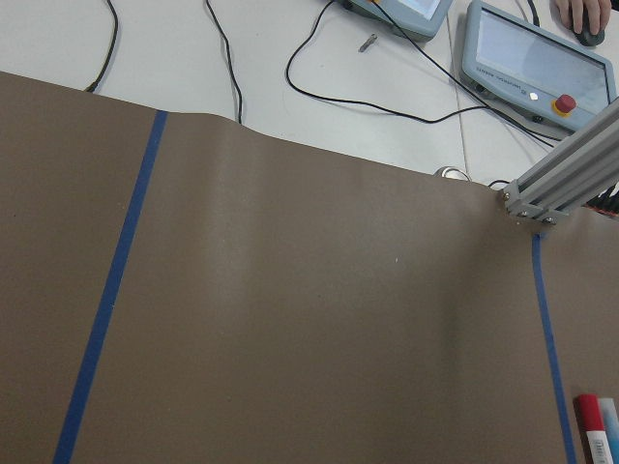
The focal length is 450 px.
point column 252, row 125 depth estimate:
58.7 cm.
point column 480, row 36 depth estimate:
77.1 cm.
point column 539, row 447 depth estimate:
38.3 cm.
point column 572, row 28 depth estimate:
93.1 cm.
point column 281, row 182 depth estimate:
42.7 cm.
